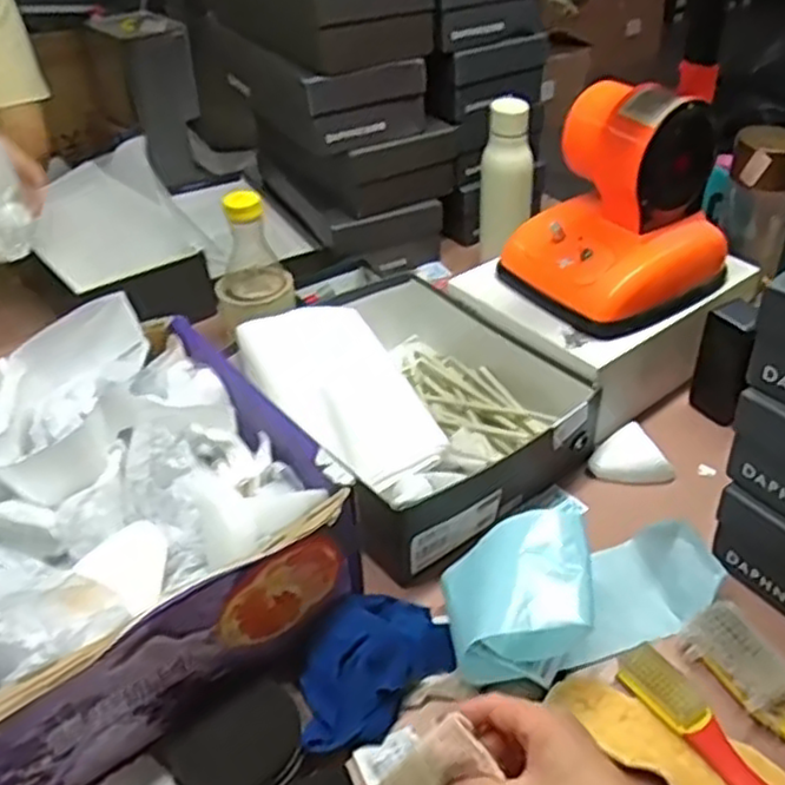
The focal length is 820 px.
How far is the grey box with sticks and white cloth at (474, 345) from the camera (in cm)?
84.2
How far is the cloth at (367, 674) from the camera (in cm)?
63.5
